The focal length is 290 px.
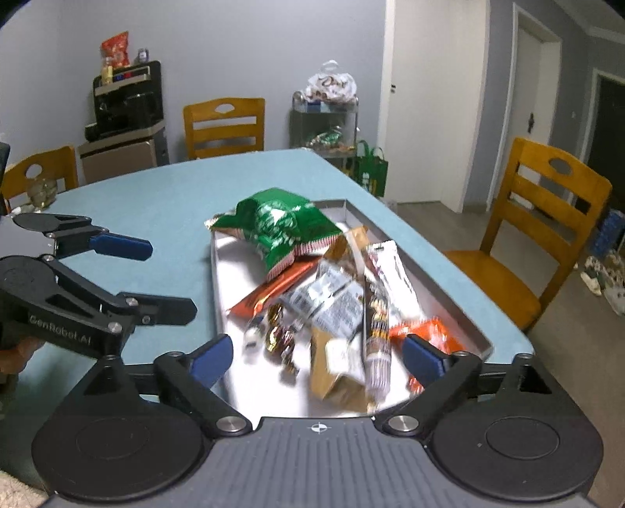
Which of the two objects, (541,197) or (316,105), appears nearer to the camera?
(541,197)

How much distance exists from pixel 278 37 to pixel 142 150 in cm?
95.9

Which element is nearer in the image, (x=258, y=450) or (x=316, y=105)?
(x=258, y=450)

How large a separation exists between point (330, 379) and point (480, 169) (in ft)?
8.364

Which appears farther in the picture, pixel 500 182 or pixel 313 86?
pixel 500 182

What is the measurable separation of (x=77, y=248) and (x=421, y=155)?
2275 millimetres

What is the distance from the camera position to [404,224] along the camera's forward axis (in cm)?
43.5

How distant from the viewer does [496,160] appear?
2.119 m

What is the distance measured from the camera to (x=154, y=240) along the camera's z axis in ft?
1.248

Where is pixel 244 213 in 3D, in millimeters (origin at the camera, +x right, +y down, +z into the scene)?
(-79, -57, 295)

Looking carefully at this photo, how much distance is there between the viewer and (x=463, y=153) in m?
2.032

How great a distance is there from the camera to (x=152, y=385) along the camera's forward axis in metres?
0.079

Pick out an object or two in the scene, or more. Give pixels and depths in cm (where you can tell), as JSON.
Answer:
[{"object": "orange-brown bar", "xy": [274, 289], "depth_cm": 26.9}, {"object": "wooden chair", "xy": [547, 219]}, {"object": "long clear packet", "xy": [385, 305]}, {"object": "green bag", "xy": [281, 227], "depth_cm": 28.7}]

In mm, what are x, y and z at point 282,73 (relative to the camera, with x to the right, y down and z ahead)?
(-215, -1096, 1370)

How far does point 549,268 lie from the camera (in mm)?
1712

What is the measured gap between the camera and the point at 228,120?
140.7 centimetres

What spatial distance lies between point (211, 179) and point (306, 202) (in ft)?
1.237

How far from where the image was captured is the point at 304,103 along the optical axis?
1321mm
